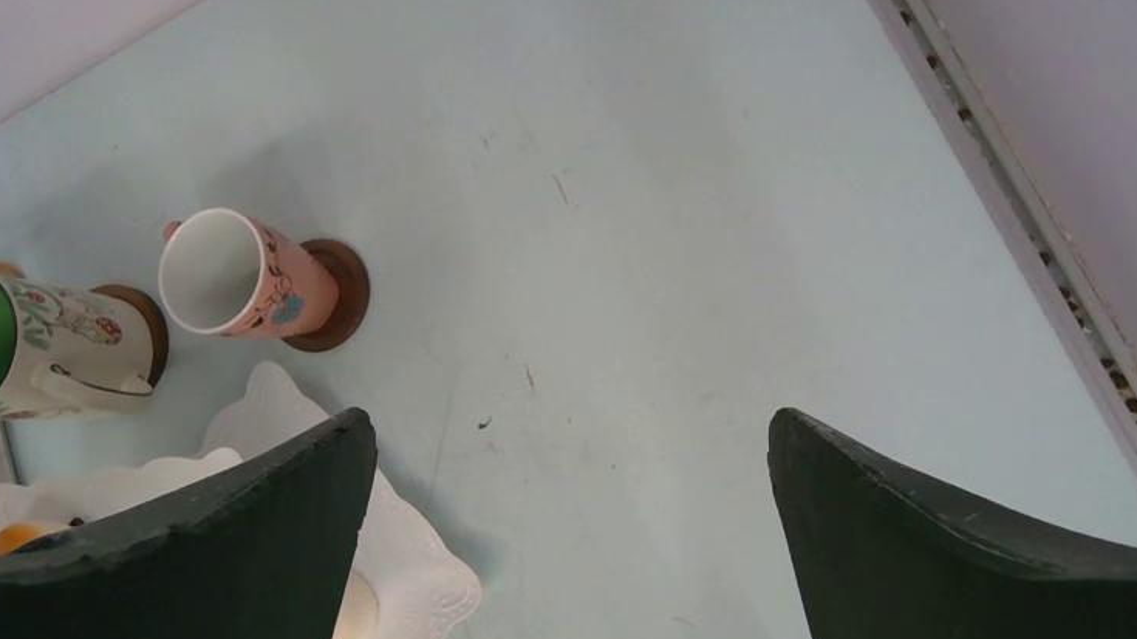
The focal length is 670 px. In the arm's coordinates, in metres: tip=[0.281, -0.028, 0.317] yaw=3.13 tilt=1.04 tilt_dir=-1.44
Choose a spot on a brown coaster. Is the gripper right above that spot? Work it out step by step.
Brown coaster: at (336, 256)
Spot straight below the gripper: (688, 429)
Gap right in the picture ≈ -0.266 m
Gap up in the picture ≈ 0.138 m
Picture right, in the arm's axes = (cos(yaw), sin(yaw)) = (cos(3.13), sin(3.13)) = (-1.000, 0.012)
Picture up, in the arm's axes = (-sin(yaw), cos(yaw)) = (-0.012, -1.000)
Move = gap right · picture right + gap up · picture up = -0.266 · (-1.000, 0.012) + 0.138 · (-0.012, -1.000) = (0.264, -0.141) m
Target = tip + move = (0.281, -0.028) + (0.264, -0.141) = (0.545, -0.169) m
Distance to move = √(0.264² + (-0.141)²) = 0.299 m
Lined up (within 0.02 m)? 0.299 ≥ 0.02, so no
